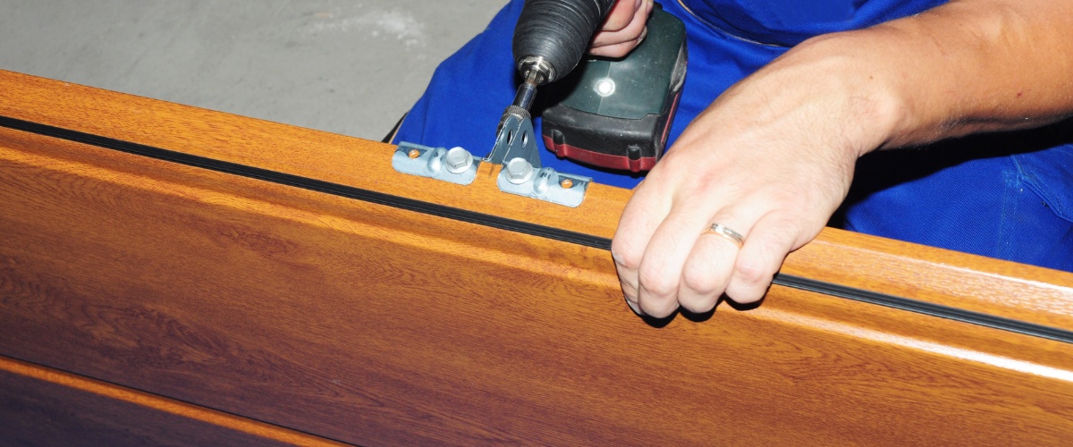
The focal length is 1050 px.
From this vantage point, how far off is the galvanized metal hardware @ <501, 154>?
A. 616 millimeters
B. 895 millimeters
A
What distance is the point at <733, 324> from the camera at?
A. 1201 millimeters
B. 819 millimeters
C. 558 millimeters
C
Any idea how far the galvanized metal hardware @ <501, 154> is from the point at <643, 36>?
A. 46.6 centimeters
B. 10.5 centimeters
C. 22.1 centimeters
C
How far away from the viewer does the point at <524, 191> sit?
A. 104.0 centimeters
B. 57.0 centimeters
B
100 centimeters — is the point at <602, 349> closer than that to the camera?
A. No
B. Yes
B
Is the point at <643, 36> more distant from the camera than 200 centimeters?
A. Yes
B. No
B
